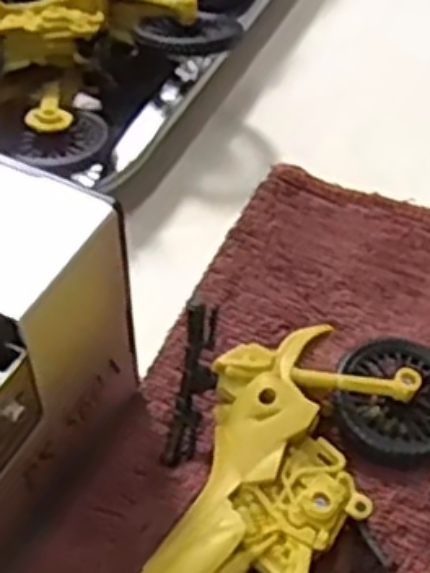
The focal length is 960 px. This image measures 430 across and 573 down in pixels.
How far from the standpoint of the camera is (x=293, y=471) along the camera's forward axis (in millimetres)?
243

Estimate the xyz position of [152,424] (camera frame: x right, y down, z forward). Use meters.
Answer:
(-0.018, 0.039, 0.271)

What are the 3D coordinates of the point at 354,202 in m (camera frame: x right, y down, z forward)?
(0.048, -0.028, 0.328)

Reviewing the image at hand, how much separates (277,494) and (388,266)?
3.98 inches

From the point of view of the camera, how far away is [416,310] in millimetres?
297

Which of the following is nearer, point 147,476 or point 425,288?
point 147,476

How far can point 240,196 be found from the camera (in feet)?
1.10

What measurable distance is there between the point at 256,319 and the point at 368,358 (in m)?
0.04

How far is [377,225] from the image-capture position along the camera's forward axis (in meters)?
0.32

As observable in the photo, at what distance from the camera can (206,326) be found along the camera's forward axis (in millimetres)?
252

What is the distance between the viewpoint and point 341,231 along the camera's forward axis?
1.047ft

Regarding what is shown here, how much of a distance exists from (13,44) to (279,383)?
147 mm

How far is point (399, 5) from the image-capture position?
16.60 inches

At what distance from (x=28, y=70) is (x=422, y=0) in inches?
7.48

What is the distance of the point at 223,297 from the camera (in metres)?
0.30

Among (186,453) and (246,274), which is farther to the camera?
(246,274)

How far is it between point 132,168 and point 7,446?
130 millimetres

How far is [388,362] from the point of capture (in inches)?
10.73

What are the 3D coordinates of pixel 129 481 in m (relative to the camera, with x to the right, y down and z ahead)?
(-0.023, 0.053, 0.257)

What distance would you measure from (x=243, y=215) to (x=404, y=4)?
0.516 feet
